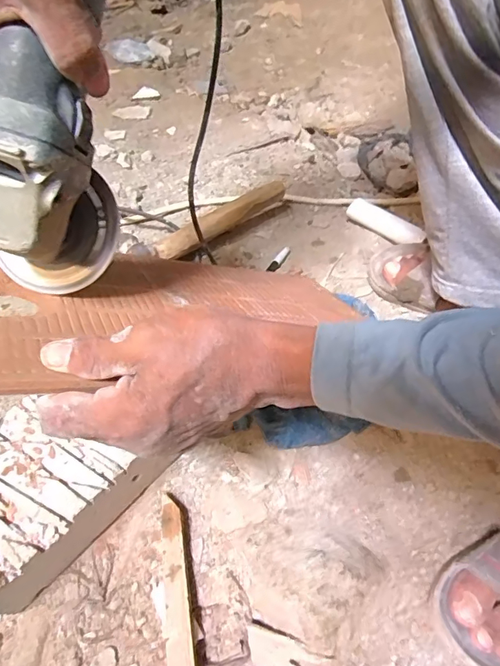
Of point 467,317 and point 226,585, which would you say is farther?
point 226,585

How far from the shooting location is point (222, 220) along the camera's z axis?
0.599 metres

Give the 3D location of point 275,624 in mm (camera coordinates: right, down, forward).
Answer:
(20, 232, 359)

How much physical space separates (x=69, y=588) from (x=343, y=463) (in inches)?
10.60

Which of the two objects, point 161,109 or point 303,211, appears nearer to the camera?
point 303,211

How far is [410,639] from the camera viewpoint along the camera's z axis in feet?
1.179

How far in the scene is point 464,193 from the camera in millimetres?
377

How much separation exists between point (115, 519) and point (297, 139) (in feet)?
2.275

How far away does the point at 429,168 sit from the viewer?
14.95 inches

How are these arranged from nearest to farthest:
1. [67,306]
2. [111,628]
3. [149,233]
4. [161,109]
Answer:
[67,306], [111,628], [149,233], [161,109]

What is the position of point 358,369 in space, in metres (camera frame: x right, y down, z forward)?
(0.056, 0.019, 0.231)

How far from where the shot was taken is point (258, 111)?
0.898m

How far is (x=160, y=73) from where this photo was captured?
996 millimetres

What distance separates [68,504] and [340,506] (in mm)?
237

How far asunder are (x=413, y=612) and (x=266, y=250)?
44.7 centimetres

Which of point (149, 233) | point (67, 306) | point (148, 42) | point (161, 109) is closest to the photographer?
point (67, 306)

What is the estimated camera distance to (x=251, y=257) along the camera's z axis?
622 mm

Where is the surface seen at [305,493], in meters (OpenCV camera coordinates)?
(0.053, 0.152, 0.426)

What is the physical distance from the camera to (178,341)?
228mm

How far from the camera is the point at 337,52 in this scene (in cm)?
101.2

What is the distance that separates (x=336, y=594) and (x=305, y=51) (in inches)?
42.98

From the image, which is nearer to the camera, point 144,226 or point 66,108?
point 66,108

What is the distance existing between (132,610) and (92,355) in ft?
0.852
